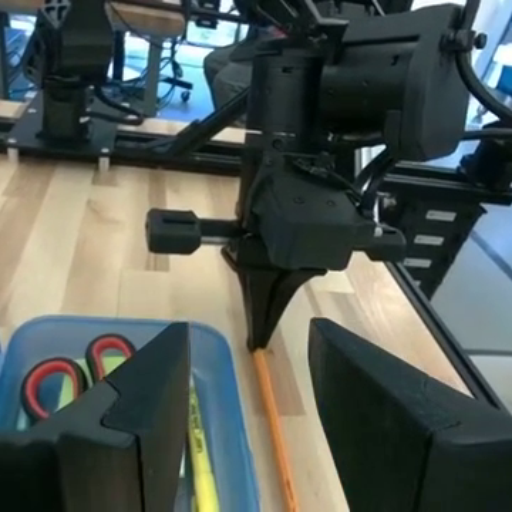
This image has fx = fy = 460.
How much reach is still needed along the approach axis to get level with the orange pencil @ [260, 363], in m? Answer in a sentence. The orange pencil @ [260, 363] lies ahead of the gripper tips, along the gripper axis, by 0.204 m.
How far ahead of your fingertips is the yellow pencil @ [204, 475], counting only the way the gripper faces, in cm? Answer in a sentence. Measured along the approach axis, the fingertips are short of the yellow pencil @ [204, 475] by 10.3 cm.
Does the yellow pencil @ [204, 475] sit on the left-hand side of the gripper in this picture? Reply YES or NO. YES
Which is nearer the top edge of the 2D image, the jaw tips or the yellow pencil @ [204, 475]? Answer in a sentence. The jaw tips are closer to the top edge than the yellow pencil @ [204, 475].
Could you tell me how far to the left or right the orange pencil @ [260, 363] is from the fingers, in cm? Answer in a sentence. To be in line with the orange pencil @ [260, 363], the fingertips should slide 3.0 cm right.
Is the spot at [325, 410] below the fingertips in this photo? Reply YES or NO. YES.
